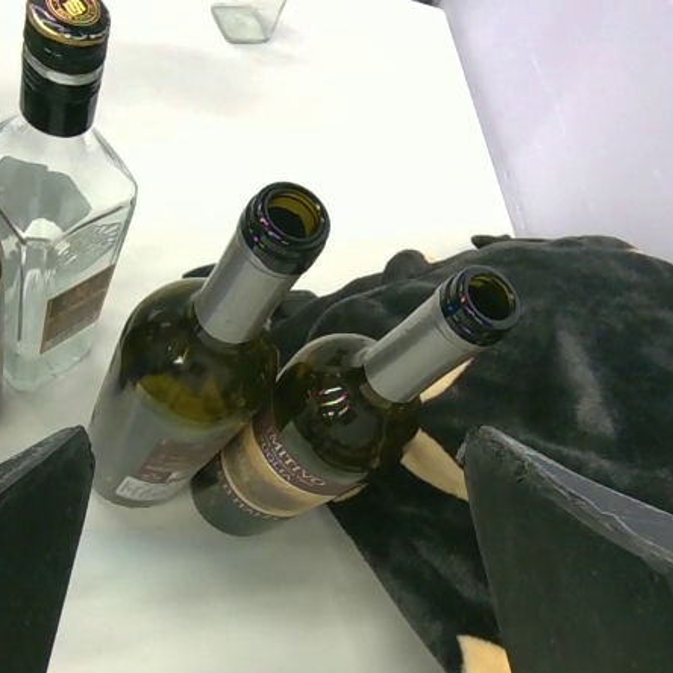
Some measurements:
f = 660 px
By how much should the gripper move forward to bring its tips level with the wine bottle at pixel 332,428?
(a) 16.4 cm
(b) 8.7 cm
b
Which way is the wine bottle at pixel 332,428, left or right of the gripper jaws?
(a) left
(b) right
b
